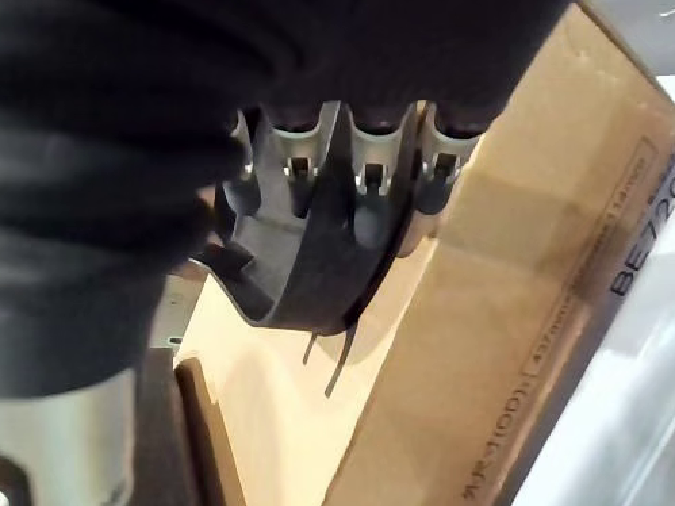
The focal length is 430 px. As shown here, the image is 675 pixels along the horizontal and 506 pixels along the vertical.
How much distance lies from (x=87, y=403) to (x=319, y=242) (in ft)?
0.43

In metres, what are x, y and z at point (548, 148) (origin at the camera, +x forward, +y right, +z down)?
(0.219, 0.103, -0.051)

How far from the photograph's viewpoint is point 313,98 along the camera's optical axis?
86 millimetres

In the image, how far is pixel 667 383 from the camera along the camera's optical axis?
229 millimetres

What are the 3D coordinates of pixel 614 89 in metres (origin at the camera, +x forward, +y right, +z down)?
(0.225, 0.138, -0.081)

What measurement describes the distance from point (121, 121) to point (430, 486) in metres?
0.25

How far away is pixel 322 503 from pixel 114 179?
21.5 cm

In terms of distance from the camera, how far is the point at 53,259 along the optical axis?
0.06 meters

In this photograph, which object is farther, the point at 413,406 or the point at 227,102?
the point at 413,406

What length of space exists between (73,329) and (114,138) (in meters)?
0.03

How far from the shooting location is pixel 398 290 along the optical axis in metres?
0.21

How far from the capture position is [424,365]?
0.728 feet

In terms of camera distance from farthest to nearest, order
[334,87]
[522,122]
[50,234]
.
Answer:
1. [522,122]
2. [334,87]
3. [50,234]

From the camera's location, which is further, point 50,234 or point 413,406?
point 413,406

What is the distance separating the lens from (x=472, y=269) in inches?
8.63

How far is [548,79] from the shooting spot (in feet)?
0.69

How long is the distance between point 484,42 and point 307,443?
0.22 metres

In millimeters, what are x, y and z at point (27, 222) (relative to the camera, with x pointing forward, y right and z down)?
(60, -45, -4)

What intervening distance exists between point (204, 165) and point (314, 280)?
14.1 cm

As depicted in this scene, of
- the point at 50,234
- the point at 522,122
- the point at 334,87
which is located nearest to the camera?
the point at 50,234

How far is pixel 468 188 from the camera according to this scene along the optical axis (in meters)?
0.21

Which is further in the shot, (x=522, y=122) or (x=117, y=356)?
(x=522, y=122)

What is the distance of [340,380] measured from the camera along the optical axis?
23.2 centimetres
